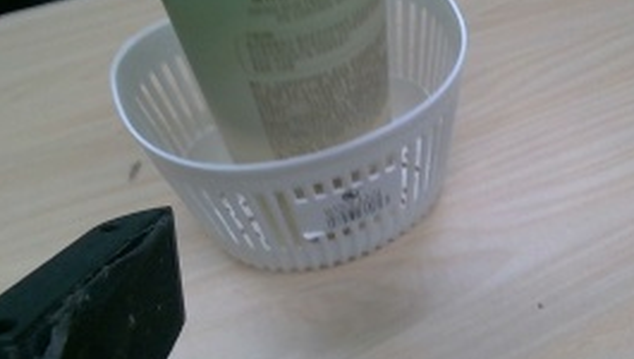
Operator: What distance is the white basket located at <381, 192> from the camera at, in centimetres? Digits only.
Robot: 23.4
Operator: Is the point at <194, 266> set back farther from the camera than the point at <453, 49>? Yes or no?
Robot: Yes.
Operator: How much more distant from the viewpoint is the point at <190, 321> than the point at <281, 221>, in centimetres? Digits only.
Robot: 4.1
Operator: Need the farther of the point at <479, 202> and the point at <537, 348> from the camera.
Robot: point at <479, 202>
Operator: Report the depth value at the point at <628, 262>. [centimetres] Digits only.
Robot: 25.5
